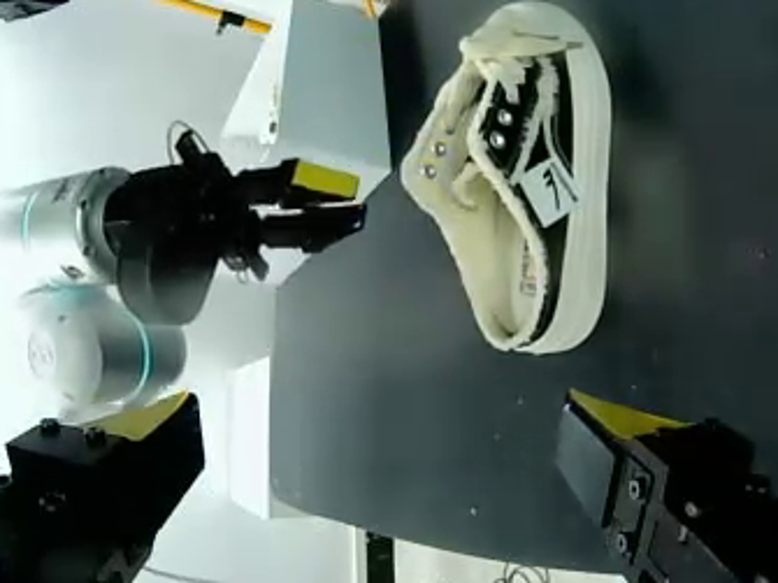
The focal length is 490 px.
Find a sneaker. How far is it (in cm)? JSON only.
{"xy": [507, 161], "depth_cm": 27.0}
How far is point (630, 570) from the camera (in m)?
0.066
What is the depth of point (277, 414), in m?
0.746
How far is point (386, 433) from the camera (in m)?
0.462
